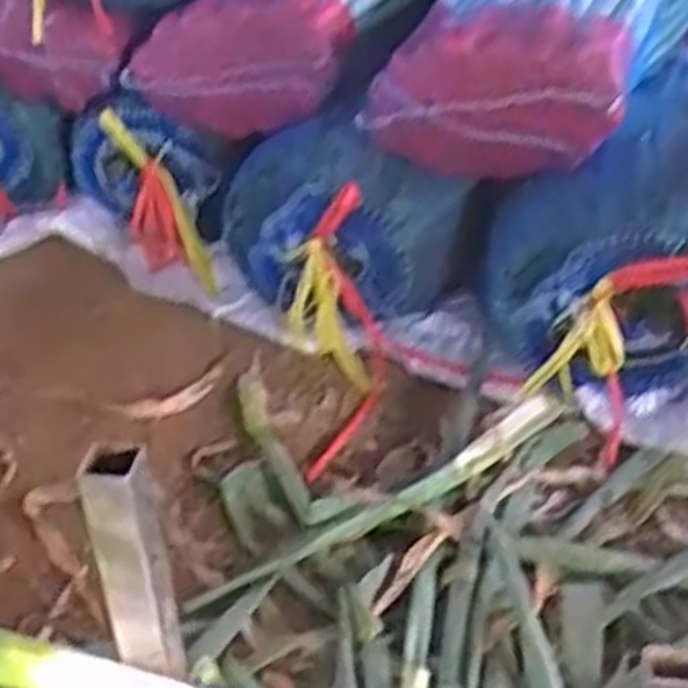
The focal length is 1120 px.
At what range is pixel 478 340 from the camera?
1364 mm

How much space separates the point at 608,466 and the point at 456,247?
31.1 centimetres

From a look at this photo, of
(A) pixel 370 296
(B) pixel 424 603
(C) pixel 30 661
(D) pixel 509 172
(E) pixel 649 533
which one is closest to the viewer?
(C) pixel 30 661

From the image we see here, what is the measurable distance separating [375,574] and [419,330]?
1.420ft

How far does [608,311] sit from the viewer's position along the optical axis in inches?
47.29

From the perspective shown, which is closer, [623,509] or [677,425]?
[623,509]

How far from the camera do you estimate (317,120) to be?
1.37m

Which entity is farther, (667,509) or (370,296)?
(370,296)

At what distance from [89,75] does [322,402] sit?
567 millimetres

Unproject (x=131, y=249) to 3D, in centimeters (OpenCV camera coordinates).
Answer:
(-29.6, -13.2, 154.0)

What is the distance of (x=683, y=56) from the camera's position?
1.61 metres

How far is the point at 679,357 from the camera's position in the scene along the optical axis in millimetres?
1227

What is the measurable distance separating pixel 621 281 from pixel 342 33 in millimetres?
473

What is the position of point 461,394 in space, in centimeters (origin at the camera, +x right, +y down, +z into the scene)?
(13.0, 5.6, 125.2)

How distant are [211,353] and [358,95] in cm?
36.3

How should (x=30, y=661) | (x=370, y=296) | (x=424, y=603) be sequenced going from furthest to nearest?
(x=370, y=296)
(x=424, y=603)
(x=30, y=661)

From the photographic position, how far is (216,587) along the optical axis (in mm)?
1030

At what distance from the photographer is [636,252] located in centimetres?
117.0

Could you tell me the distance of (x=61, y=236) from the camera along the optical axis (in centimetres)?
153.9

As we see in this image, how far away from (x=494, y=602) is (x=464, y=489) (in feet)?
0.46

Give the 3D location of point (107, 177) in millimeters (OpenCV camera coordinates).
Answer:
(-333, -234, 1550)

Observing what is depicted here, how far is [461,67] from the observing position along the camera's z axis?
3.862 feet

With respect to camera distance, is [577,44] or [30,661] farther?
[577,44]
